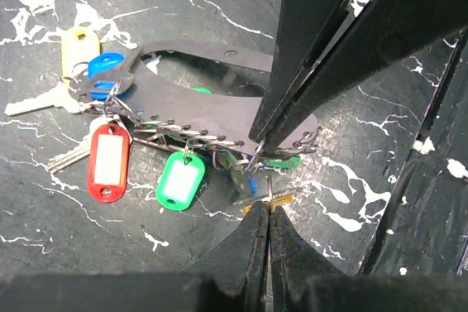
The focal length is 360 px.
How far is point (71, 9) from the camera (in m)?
0.230
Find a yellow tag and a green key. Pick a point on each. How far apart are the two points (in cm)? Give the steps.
Yellow tag: at (79, 38), depth ≈ 22.9 cm
Green key: at (183, 170), depth ≈ 21.2 cm
Offset in the image plane ≈ 11.2 cm
Depth offset = 22.9 - 21.2 = 1.7 cm
Total distance = √(offset in the image plane² + depth offset²) = √(11.2² + 1.7²) = 11.3 cm
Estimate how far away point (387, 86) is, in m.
0.270
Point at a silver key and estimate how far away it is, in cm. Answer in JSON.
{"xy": [54, 98], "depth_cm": 22.1}
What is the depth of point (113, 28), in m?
0.234
